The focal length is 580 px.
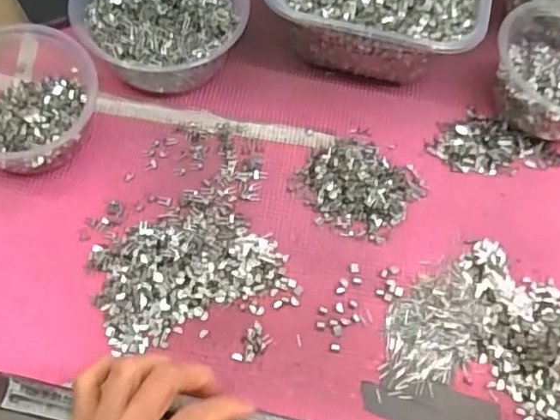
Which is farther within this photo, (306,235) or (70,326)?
(306,235)

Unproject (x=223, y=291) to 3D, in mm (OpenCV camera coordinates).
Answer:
(-39, 57, 402)

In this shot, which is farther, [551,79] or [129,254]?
[551,79]

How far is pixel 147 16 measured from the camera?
1.557 feet

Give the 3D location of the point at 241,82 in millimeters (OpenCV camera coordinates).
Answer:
(-33, -108, 494)

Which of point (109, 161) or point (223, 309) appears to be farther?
point (109, 161)

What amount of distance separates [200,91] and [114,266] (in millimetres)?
166

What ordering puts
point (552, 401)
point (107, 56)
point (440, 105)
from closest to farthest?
point (552, 401), point (107, 56), point (440, 105)

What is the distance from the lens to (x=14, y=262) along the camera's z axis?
398 millimetres

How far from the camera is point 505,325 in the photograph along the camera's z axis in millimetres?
399

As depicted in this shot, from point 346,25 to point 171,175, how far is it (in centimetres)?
17.2

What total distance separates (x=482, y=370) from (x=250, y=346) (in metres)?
0.155

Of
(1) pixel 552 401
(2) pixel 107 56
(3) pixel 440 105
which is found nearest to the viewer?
(1) pixel 552 401

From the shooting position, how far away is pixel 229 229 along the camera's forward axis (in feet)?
1.393

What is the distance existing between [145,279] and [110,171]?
9.7 cm

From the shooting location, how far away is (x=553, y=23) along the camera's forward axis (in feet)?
1.648

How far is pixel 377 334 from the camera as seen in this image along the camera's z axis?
397mm

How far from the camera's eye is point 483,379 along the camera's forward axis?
38.6 centimetres

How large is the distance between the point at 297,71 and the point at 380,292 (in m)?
0.210

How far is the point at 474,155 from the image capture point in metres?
0.466

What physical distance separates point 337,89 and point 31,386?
1.080 feet

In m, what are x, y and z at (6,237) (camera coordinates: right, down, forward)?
(-0.192, 0.020, 0.405)

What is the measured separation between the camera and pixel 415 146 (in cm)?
47.4
